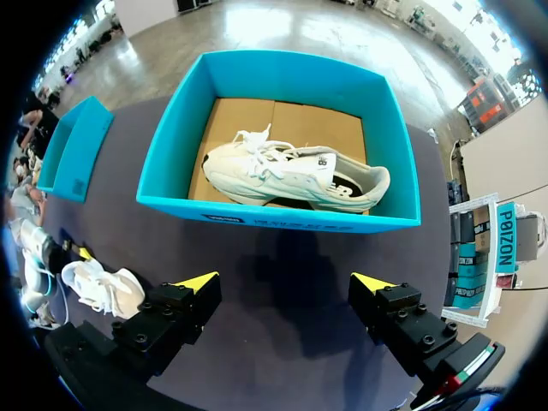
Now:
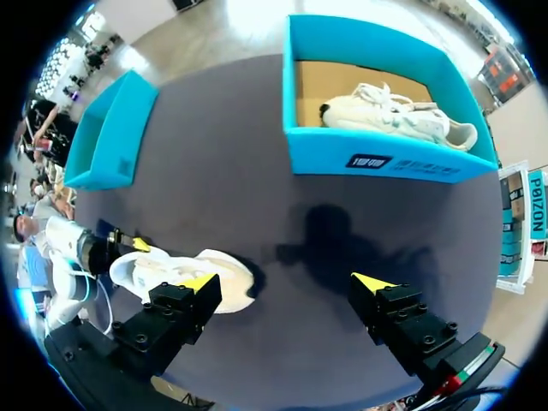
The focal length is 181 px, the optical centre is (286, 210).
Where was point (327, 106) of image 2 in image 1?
[207, 157]
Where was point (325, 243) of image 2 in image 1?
hidden
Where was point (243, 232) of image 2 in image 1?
[146, 260]
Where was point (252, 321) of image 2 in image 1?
hidden
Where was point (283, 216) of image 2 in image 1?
[172, 253]
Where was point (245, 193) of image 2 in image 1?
[149, 228]
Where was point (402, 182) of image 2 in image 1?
[288, 233]
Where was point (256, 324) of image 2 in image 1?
hidden
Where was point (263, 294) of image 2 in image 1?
hidden
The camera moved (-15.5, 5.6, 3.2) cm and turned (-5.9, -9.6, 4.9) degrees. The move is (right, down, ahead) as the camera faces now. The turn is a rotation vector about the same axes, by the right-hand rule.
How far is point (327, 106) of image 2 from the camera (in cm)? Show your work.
In image 1: (207, 157)
Lens distortion: too large to triangulate
Depth: about 24.0 cm
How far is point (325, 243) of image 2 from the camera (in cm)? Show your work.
In image 1: hidden, so can't triangulate
Depth: about 28.5 cm
